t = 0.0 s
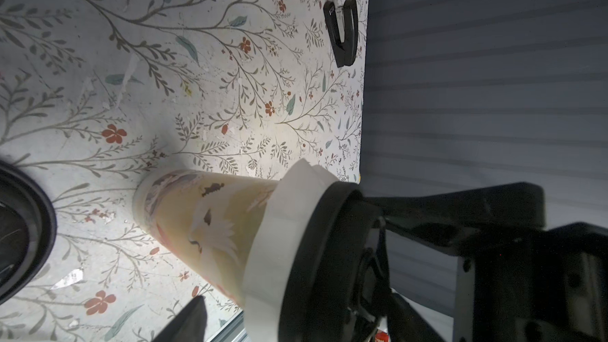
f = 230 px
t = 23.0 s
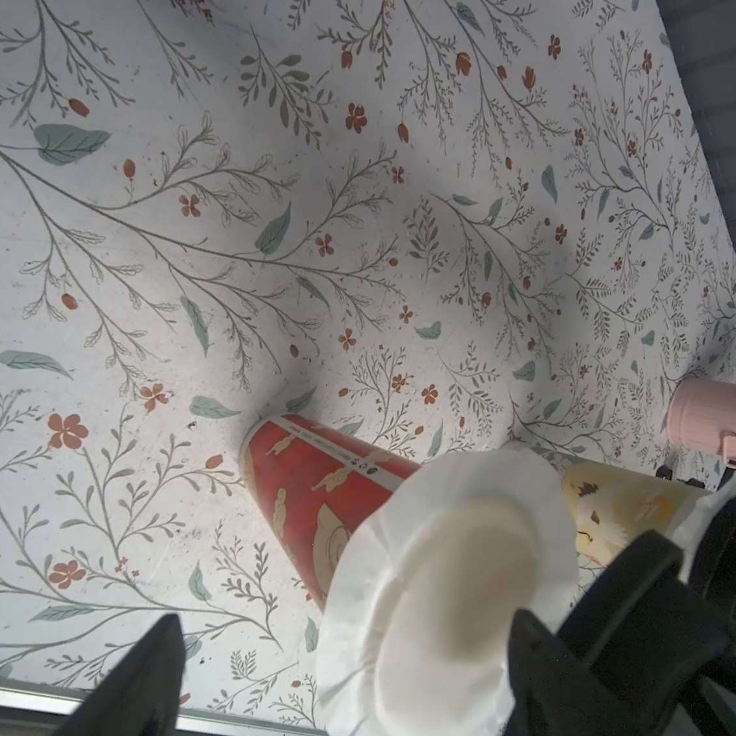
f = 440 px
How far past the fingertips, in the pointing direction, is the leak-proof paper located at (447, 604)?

4 centimetres

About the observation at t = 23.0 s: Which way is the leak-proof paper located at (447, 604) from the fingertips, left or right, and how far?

Right 4 centimetres

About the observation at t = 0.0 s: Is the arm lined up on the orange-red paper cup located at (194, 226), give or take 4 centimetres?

No

